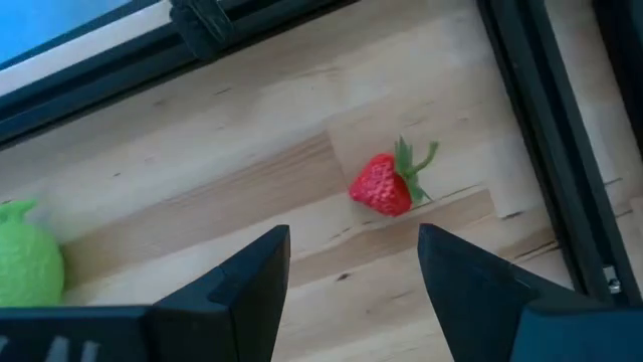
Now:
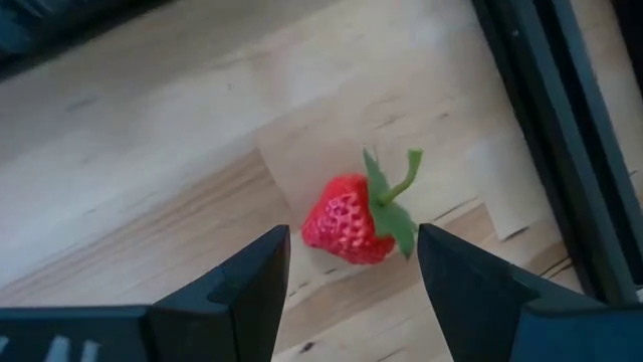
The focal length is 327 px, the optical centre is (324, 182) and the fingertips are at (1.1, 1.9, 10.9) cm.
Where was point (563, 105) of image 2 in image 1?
[549, 122]
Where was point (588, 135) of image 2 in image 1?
[569, 148]
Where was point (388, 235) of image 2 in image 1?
[410, 198]
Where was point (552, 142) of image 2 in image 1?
[541, 146]
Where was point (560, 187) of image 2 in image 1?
[548, 182]
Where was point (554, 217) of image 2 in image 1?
[544, 206]
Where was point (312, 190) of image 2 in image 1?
[360, 163]
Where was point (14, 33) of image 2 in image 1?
[201, 45]
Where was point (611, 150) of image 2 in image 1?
[588, 162]
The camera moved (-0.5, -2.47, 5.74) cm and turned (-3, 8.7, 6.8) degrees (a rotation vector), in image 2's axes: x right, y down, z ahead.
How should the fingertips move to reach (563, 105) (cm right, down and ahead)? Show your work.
Match in image 1: (549, 122)
Lens distortion: small
Corrected for the turn = (549, 122) rotated by (3, -8.7, -6.8) degrees = (476, 88)
Parallax in x = 476 − 563 = -87 px
Pixels from centre = 476 − 324 = 152 px
Depth = (focal length × move right − pixels from centre × move ahead) / parallax = (327 × (-0.5) − 152 × 5.74) / (-87) = (-163.5 − 872.48) / (-87) = -1035.98 / (-87) = 11.9 cm
Right of the camera = (x − centre x) × depth / focal length = (563 − 324) × 11.9 / 327 = 8.7 cm
Down from the camera = (y − centre y) × depth / focal length = (105 − 182) × 11.9 / 327 = -2.8 cm
From the fingertips = (right, down, depth) − fingertips = (8.7, -2.8, 11.9) − (1.1, 1.9, 10.9) = (7.6, -4.7, 1.0) cm
Is that point where the fingertips would close? no
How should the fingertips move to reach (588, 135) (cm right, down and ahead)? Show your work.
Match in image 1: (569, 148)
Lens distortion: small
Corrected for the turn = (569, 148) rotated by (3, -8.7, -6.8) degrees = (495, 111)
Parallax in x = 495 − 588 = -93 px
Pixels from centre = 495 − 324 = 171 px
Depth = (focal length × move right − pixels from centre × move ahead) / parallax = (327 × (-0.5) − 171 × 5.74) / (-93) = (-163.5 − 981.54) / (-93) = -1145.04 / (-93) = 12.3 cm
Right of the camera ≈ 10.1 cm
Down from the camera ≈ -1.8 cm
From the fingertips = (right, down, depth) − fingertips = (10.1, -1.8, 12.3) − (1.1, 1.9, 10.9) = (9.0, -3.7, 1.4) cm
Is that point where the fingertips would close? no
